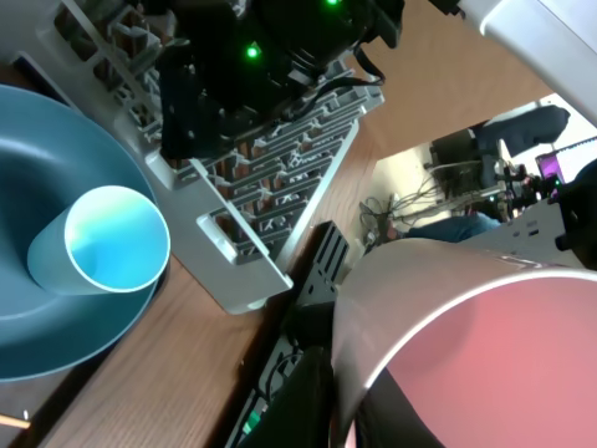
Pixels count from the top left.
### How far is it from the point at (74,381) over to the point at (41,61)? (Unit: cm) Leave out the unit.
24.9

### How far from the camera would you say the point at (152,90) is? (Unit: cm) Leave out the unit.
33.6

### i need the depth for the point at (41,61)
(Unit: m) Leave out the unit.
0.329

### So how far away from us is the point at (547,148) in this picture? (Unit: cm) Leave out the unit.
319.2

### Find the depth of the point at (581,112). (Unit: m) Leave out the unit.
0.220

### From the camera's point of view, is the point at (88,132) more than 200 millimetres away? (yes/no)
yes

